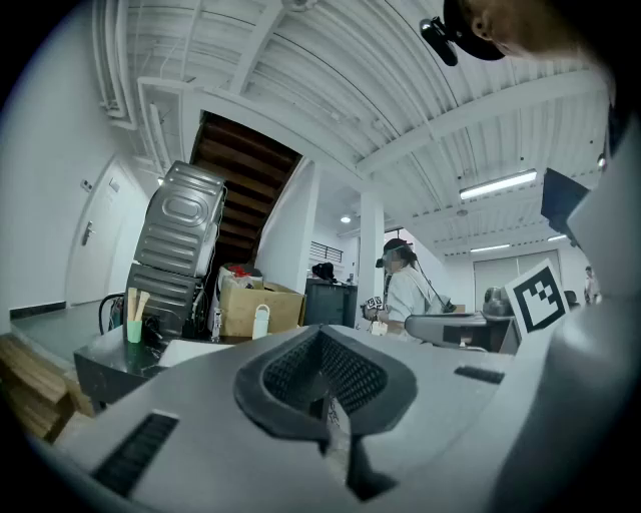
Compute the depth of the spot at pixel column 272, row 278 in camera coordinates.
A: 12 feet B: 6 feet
B

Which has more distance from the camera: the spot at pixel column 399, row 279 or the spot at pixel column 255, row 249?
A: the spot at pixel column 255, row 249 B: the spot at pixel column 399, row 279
A

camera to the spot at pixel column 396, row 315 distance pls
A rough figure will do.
2 feet

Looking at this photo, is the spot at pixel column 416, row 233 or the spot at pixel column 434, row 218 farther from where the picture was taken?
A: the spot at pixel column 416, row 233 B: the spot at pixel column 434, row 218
A

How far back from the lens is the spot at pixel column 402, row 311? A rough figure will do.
2 feet

